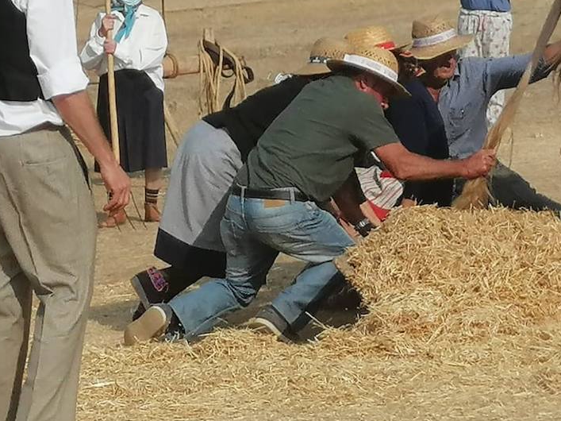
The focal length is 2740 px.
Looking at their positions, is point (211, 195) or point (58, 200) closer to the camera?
point (58, 200)

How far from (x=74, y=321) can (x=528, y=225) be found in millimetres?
4071

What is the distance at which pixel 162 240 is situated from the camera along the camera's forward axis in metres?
12.7

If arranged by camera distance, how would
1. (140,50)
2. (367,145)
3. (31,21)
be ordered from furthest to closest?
(140,50)
(367,145)
(31,21)

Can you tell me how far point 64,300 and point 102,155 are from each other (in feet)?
1.70

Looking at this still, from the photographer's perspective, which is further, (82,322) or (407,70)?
(407,70)

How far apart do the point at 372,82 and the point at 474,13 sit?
808cm

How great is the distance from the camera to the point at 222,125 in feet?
41.3

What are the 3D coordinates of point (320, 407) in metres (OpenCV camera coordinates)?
(0.15, 0.74, 10.24)

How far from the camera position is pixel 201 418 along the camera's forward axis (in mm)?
10211

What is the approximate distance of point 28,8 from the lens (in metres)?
8.25

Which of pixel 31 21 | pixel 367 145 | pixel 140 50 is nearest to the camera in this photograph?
pixel 31 21

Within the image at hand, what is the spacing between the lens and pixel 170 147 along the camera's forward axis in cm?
2462

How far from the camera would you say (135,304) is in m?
14.3

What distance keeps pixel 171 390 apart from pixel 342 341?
38.6 inches

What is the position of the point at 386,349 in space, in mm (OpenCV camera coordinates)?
(437, 572, 11282)

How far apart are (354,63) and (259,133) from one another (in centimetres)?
93

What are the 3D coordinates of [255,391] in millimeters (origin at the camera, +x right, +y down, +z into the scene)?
(-96, 706, 10718)

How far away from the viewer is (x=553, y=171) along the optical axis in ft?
69.1

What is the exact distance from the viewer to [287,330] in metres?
12.0

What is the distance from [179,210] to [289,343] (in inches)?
40.6

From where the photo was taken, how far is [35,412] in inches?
333

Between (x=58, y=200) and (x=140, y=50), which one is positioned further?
(x=140, y=50)
